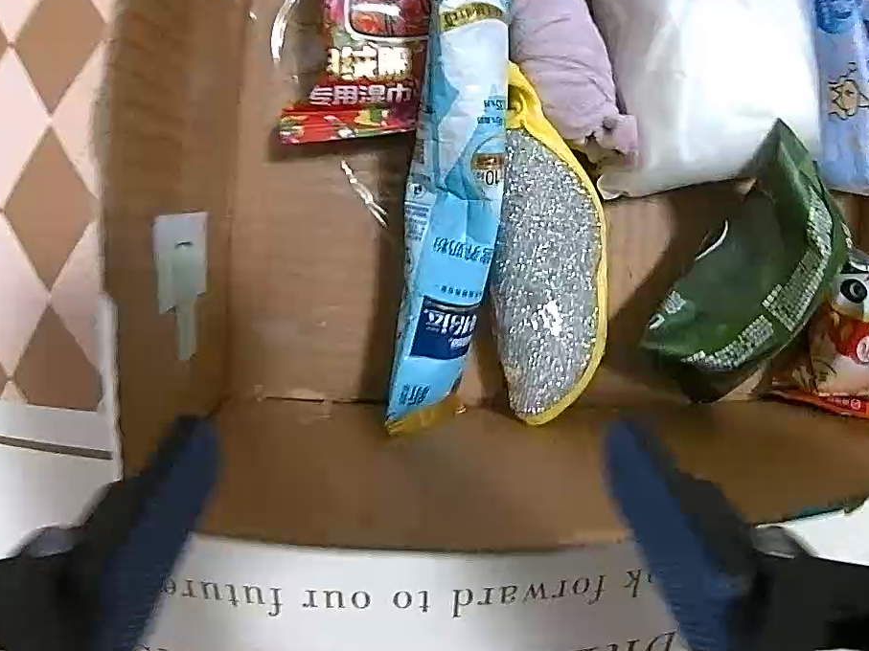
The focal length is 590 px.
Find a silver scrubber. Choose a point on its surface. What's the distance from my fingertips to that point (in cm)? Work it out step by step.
Where the fingertips would meet: pixel (407, 415), depth ≈ 13.1 cm
Silver scrubber: pixel (549, 280), depth ≈ 21.2 cm
Forward = object depth - fingertip depth = 21.2 - 13.1 = 8.1 cm
Right of the fingertips ≈ 5.2 cm
Down from the fingertips ≈ -2.8 cm
Total distance = sqrt(forward^2 + right^2 + down^2) = sqrt(8.1^2 + 5.2^2 + (-2.8)^2) = 10.0 cm
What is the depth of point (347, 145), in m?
0.236
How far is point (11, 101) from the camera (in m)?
0.233
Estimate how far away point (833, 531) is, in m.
0.279
